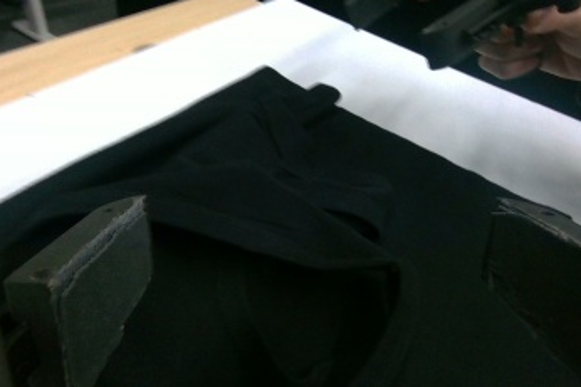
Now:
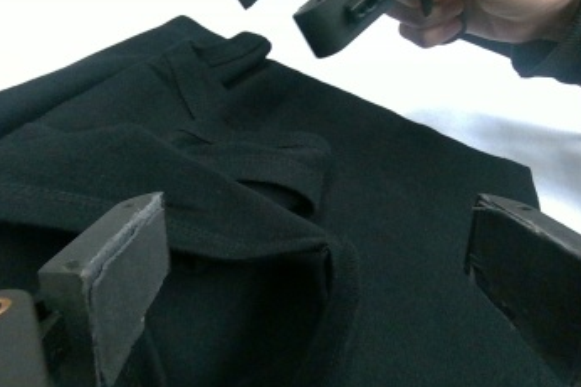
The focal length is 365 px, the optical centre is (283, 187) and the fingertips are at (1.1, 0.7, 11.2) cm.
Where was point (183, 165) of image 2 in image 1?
[283, 194]
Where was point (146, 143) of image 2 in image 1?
[259, 177]
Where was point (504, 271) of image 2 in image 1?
[526, 279]
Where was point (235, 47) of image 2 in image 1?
[312, 97]
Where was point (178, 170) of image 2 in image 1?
[280, 198]
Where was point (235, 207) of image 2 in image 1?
[321, 230]
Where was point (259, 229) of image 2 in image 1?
[338, 248]
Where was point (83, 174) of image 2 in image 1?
[217, 197]
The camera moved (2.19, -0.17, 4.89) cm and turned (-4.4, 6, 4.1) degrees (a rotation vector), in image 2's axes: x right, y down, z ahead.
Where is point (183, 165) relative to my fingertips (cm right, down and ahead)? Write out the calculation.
Match in image 1: (283, 194)
Lens distortion: small
Without the rotation = (283, 194) rotated by (4.4, -6, -4.1) degrees = (244, 167)
Disparity in x = 244 - 183 = 61 px
Pixels from centre = 244 - 283 = -39 px
Depth = (focal length × move right - pixels from centre × move ahead) / disparity = (365 × 2.19 - (-39) × 4.89) / 61 = (799.35 - (-190.71)) / 61 = 990.06 / 61 = 16.2 cm
Right of the camera = (x - centre x) × depth / focal length = (183 - 283) × 16.2 / 365 = -4.4 cm
Down from the camera = (y - centre y) × depth / focal length = (165 - 187) × 16.2 / 365 = -1.0 cm
Offset = (right, down, depth) - fingertips = (-4.4, -1.0, 16.2) - (1.1, 0.7, 11.2) = (-5.5, -1.7, 5.0) cm
Would the fingertips close on that exact spot? no
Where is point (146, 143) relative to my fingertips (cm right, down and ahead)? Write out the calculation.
Match in image 1: (259, 177)
Lens distortion: small
Without the rotation = (259, 177) rotated by (4.4, -6, -4.1) degrees = (218, 152)
Disparity in x = 218 - 146 = 72 px
Pixels from centre = 218 - 283 = -65 px
Depth = (focal length × move right - pixels from centre × move ahead) / disparity = (365 × 2.19 - (-65) × 4.89) / 72 = (799.35 - (-317.85)) / 72 = 1117.2 / 72 = 15.5 cm
Right of the camera = (x - centre x) × depth / focal length = (146 - 283) × 15.5 / 365 = -5.8 cm
Down from the camera = (y - centre y) × depth / focal length = (143 - 187) × 15.5 / 365 = -1.9 cm
Offset = (right, down, depth) - fingertips = (-5.8, -1.9, 15.5) - (1.1, 0.7, 11.2) = (-6.9, -2.6, 4.3) cm
Would the fingertips close on that exact spot? no
